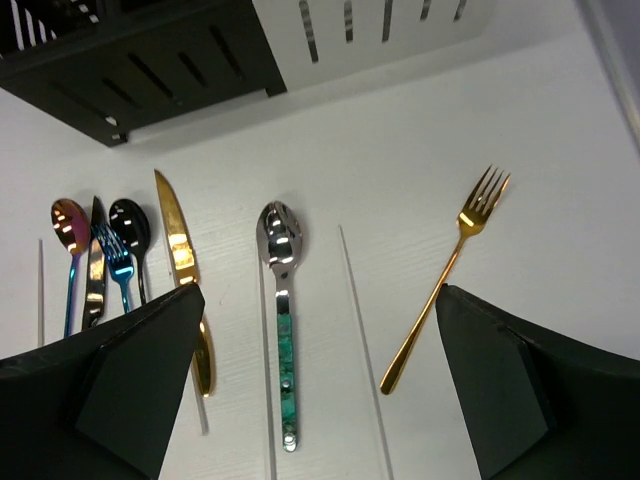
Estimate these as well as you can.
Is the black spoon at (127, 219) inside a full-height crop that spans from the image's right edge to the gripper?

No.

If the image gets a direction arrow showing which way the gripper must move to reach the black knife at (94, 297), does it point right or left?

Left.

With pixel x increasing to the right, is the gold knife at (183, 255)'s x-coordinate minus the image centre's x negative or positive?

Negative.

